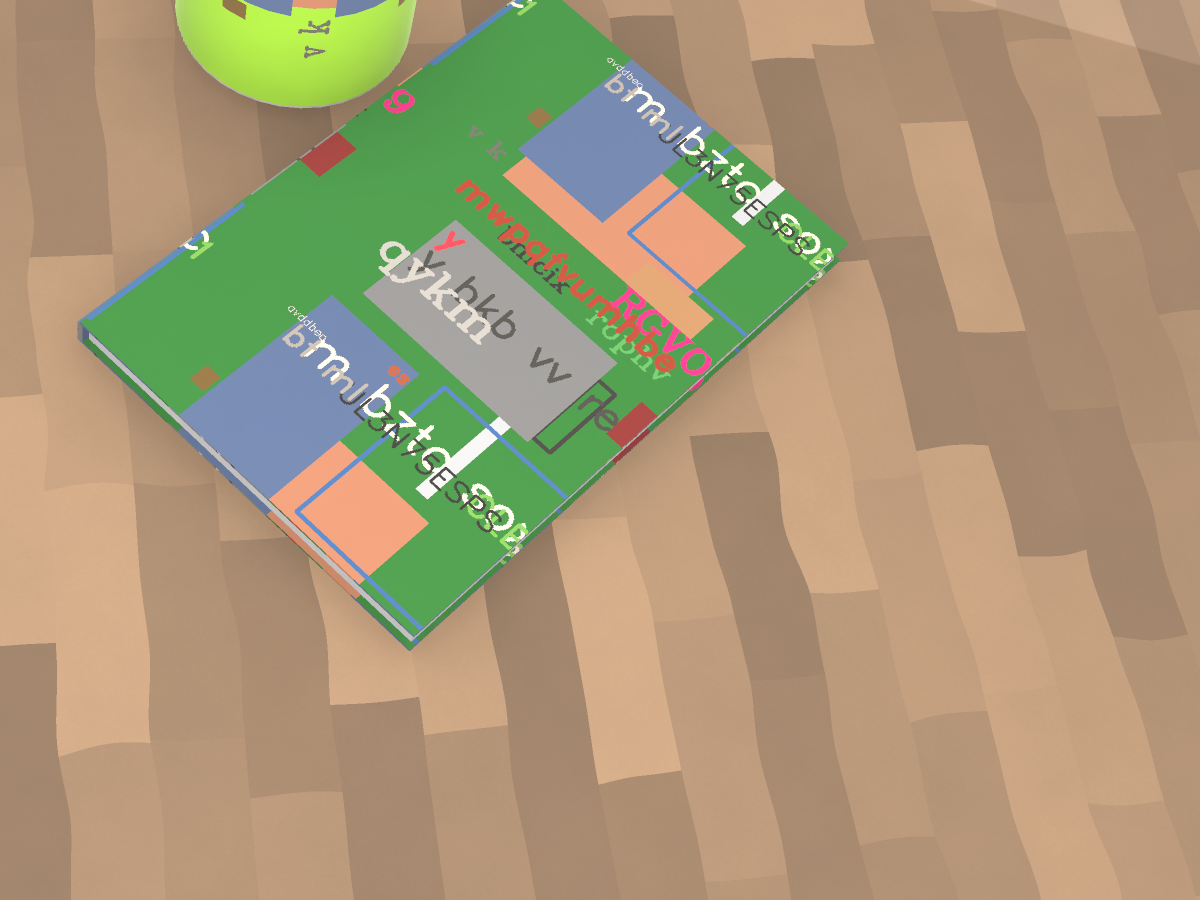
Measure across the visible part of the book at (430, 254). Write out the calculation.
Real size ≈ 13.6 cm
Opposite edges: (325, 139), (617, 461)
Size in pixels = √((617 − 325)² + (461 − 139)²) = 435 px
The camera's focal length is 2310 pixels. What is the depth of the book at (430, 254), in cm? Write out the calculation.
Depth = focal length × real size / size in pixels = 2310 × 13.6 / 435 = 72.2 cm
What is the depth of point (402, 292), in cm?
68.2
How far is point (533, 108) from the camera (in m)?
0.724
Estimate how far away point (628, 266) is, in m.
0.702
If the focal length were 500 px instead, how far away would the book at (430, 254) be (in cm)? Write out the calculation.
Depth = focal length × real size / size in pixels = 500 × 13.6 / 435 = 15.6 cm
